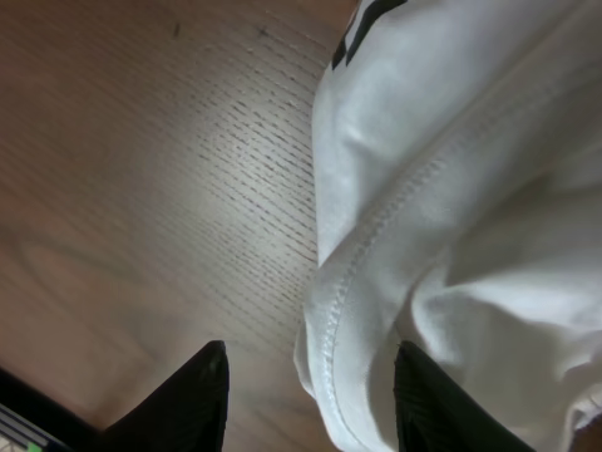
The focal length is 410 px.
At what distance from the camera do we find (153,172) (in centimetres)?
21.2

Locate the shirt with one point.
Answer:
[503,188]

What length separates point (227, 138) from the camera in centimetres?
18.9

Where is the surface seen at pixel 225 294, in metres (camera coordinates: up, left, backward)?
(-0.039, 0.044, -0.237)

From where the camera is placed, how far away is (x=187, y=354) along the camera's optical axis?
0.895ft

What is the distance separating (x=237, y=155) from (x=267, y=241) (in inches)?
1.84

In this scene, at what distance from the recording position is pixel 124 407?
1.076 ft

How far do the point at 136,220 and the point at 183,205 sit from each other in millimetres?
36

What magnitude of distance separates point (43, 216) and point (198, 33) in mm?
160

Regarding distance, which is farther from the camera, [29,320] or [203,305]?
[29,320]

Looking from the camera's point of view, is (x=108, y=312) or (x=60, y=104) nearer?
(x=60, y=104)

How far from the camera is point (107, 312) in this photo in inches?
10.91

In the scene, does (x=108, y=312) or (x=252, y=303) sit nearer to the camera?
(x=252, y=303)

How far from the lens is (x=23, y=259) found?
27.8 cm

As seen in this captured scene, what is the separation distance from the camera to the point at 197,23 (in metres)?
0.17

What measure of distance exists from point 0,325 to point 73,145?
7.88 inches

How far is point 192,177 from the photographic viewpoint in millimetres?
206

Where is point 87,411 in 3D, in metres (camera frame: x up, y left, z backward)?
(-0.158, 0.182, -0.350)
